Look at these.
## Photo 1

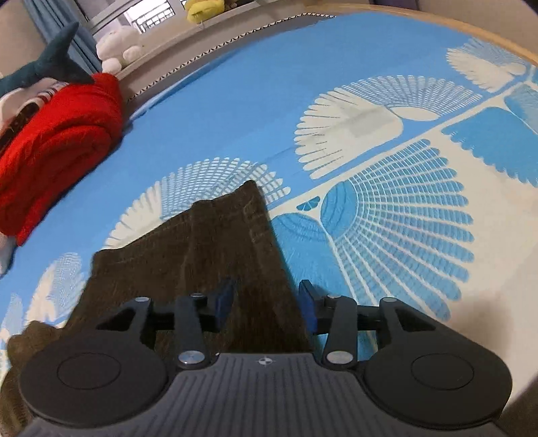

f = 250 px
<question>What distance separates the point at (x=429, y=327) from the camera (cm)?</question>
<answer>6.7</answer>
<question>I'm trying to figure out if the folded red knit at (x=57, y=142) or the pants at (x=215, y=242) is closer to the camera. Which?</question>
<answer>pants</answer>
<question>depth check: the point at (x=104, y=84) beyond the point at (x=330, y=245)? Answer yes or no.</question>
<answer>Yes</answer>
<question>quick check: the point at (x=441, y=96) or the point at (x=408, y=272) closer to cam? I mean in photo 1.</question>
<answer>point at (x=408, y=272)</answer>
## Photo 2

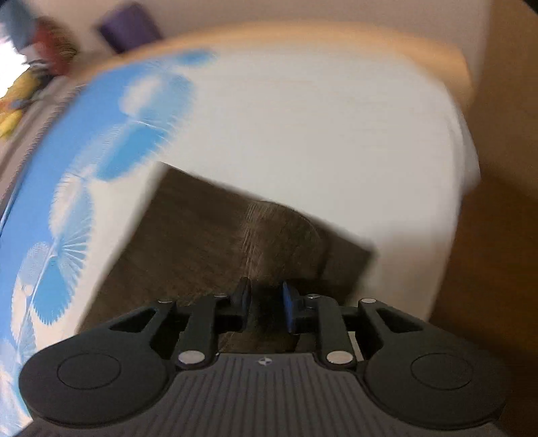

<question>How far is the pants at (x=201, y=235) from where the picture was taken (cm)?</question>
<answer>24.7</answer>
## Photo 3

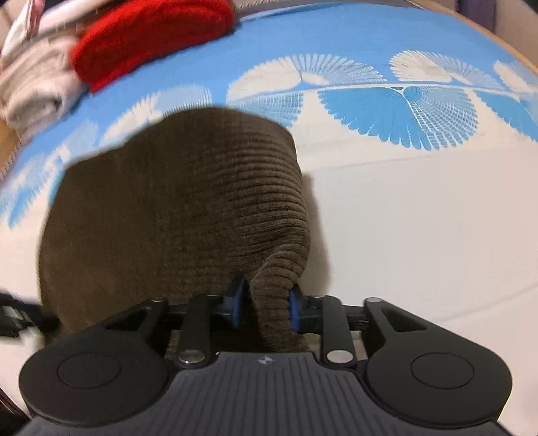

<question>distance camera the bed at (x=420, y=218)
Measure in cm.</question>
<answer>22.6</answer>
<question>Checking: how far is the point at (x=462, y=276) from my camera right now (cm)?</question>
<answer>18.5</answer>
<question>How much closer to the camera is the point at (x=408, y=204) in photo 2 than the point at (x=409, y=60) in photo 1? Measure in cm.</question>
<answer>10.9</answer>
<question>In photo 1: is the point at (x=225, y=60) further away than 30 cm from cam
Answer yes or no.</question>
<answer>Yes</answer>
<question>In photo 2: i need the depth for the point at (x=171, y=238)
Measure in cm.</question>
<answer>25.7</answer>
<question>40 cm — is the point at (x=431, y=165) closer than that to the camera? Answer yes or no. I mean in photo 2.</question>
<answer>Yes</answer>
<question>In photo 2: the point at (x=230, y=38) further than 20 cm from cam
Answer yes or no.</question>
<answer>Yes</answer>
